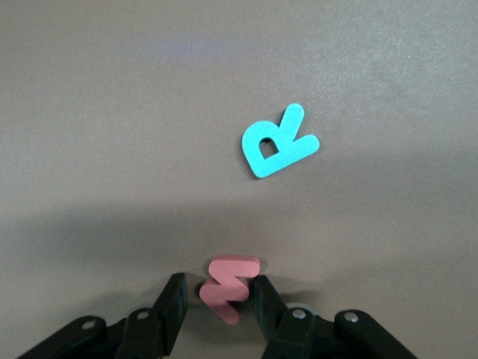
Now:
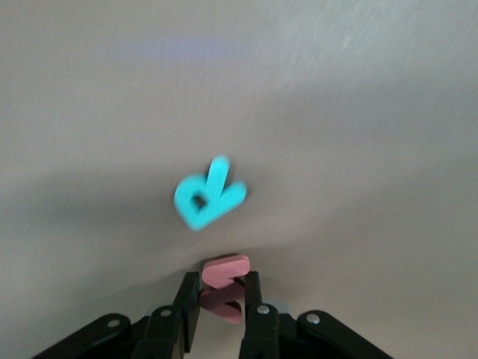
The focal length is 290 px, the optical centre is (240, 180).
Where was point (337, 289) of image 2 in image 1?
[404, 275]
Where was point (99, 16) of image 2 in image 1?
out of view
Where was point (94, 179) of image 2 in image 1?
[161, 113]
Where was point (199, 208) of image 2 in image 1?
[266, 154]
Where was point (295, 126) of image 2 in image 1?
[378, 81]
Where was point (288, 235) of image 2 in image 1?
[356, 202]
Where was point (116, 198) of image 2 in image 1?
[179, 136]
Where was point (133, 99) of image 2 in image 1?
[216, 36]
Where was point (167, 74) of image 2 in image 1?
[255, 14]
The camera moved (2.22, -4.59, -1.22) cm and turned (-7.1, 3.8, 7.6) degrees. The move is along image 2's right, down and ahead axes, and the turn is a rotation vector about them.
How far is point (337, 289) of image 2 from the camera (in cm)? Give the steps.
In image 1: (404, 275)
Lens distortion: small
Without the rotation = (404, 275) rotated by (7.1, -3.8, -7.6) degrees = (384, 214)
Parallax in y = 214 - 289 = -75 px
Pixels from centre = 214 - 180 = 34 px
Depth = (focal length * move down - pixels from centre * move ahead) / parallax = (290 * (-4.59) - 34 * (-1.22)) / (-75) = (-1331.1 - (-41.48)) / (-75) = -1289.62 / (-75) = 17.2 cm
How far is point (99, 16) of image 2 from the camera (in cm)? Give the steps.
In image 1: out of view, so can't triangulate
Estimated depth: about 13.7 cm
